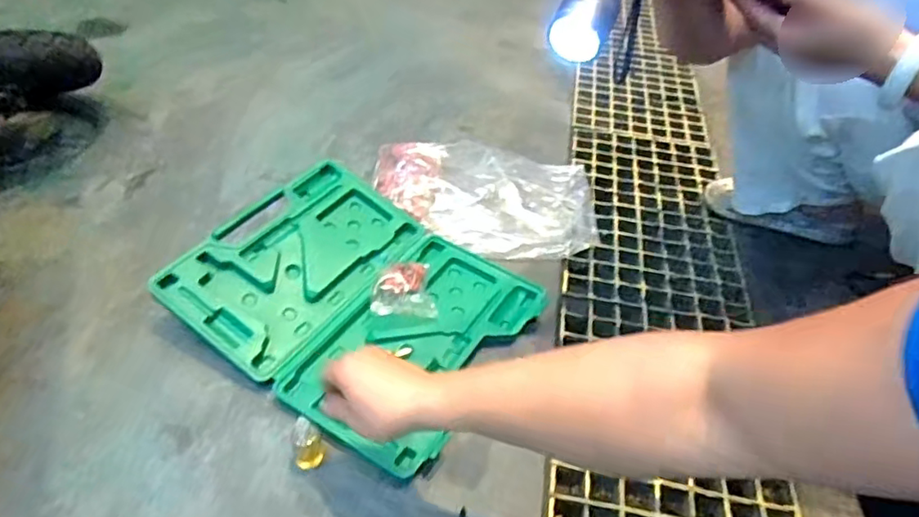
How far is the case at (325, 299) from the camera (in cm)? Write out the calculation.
Edge pixels: (166, 265), (436, 460)
Real size ~ 43.7 cm
Size in the image = sqrt((436 - 166)**2 + (460 - 265)**2) = 333 px
Focal length ~ 590 px
Depth = focal length * real size / size in the image = 590 * 43.7 / 333 = 77.4 cm
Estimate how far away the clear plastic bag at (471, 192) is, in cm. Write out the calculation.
Edge pixels: (373, 173), (596, 227)
Real size ~ 38.2 cm
Size in the image = sqrt((596 - 373)**2 + (227 - 173)**2) = 229 px
Depth = focal length * real size / size in the image = 590 * 38.2 / 229 = 98.4 cm
